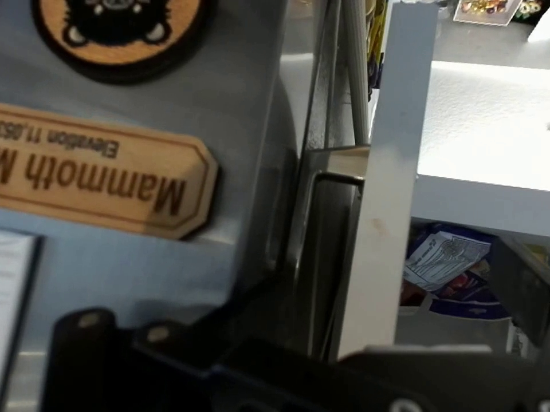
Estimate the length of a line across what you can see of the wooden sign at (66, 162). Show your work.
True size ≈ 3.0 cm
Edge pixels: (57, 217), (74, 118)
Size in the image = √((74 - 57)² + (217 - 118)²) = 100 px
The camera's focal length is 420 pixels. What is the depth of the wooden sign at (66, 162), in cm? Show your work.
Depth = focal length × true size / size in the image = 420 × 3.0 / 100 = 12.6 cm
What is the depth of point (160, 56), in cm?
13.3
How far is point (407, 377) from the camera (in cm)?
8.6
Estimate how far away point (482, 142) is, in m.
0.852
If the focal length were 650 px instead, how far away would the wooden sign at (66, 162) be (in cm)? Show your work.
Depth = focal length × true size / size in the image = 650 × 3.0 / 100 = 19.5 cm
